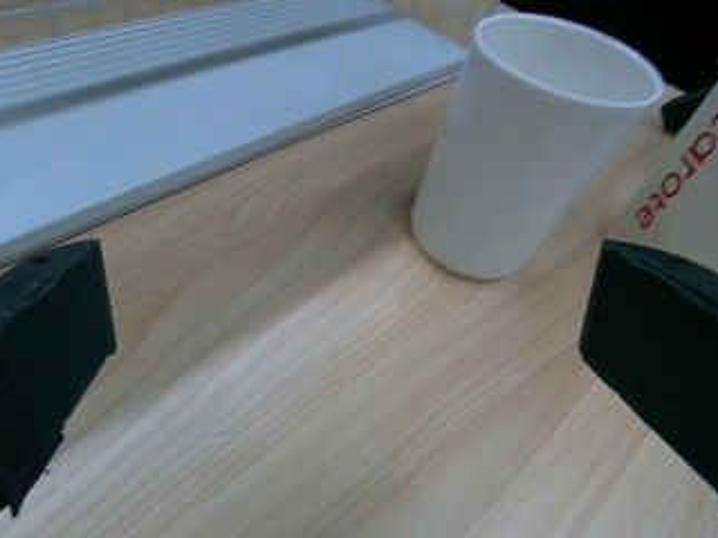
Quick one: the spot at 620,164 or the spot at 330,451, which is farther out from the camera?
spot at 620,164
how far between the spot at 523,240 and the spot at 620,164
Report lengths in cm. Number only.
18.4
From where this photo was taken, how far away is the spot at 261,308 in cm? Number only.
21.1
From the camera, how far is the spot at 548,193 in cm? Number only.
20.7
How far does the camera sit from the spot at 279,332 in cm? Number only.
20.5
